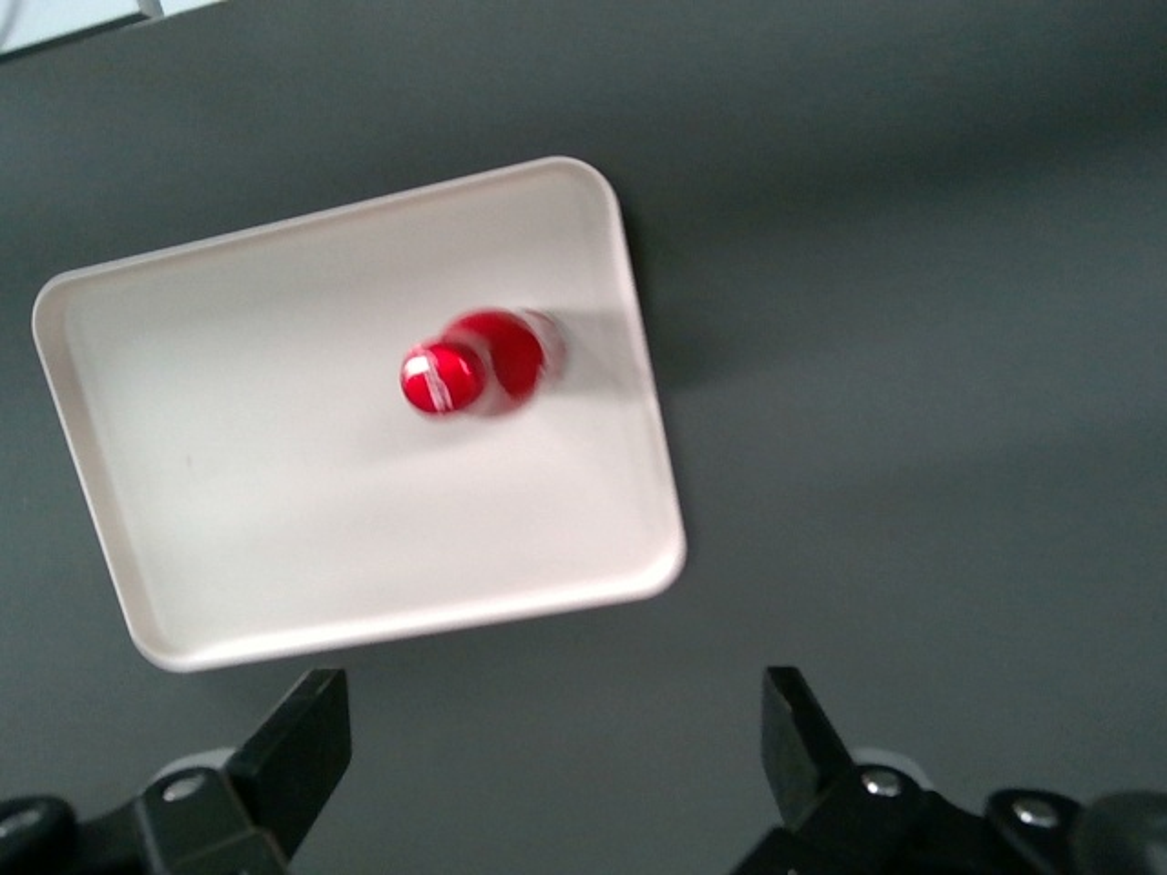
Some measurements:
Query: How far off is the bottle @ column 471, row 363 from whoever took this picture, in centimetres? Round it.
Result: 30 cm from the camera.
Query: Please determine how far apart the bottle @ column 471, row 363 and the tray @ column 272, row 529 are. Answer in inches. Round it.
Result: 9 in
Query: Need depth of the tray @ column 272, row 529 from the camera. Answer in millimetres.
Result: 433 mm from the camera.
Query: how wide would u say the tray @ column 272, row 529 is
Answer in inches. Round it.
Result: 14 in wide.
